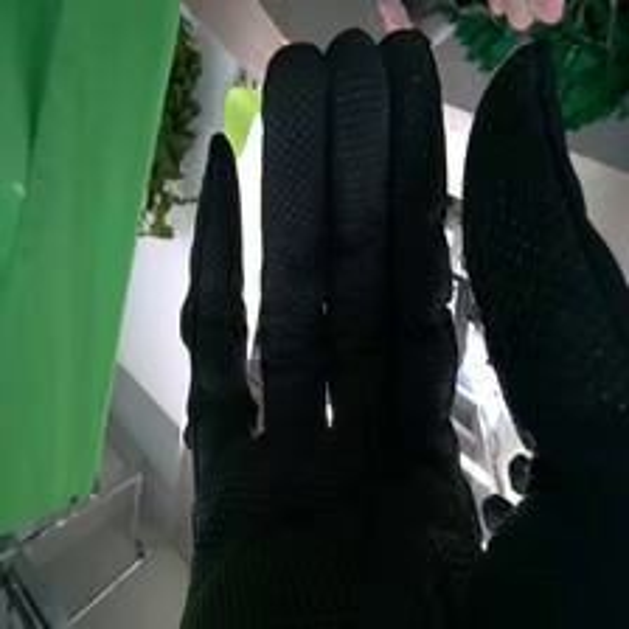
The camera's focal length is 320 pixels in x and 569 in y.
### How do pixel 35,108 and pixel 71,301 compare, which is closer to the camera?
pixel 35,108

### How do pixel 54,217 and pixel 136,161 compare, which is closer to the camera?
pixel 54,217

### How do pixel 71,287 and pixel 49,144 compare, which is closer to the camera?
pixel 49,144

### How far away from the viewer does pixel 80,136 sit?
1035 millimetres

